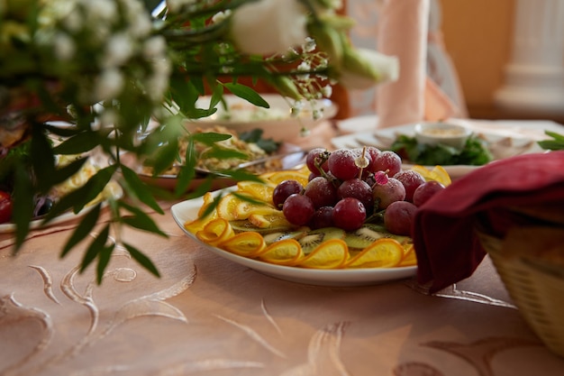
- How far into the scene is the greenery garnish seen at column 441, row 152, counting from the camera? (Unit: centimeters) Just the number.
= 133.3
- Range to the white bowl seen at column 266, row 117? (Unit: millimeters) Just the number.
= 1574
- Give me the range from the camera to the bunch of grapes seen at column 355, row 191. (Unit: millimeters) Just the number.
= 976
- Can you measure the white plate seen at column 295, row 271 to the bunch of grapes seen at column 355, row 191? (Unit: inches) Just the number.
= 4.9
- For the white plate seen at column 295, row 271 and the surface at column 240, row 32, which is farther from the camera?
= white plate seen at column 295, row 271
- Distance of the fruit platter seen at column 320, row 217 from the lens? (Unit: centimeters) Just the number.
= 97.4
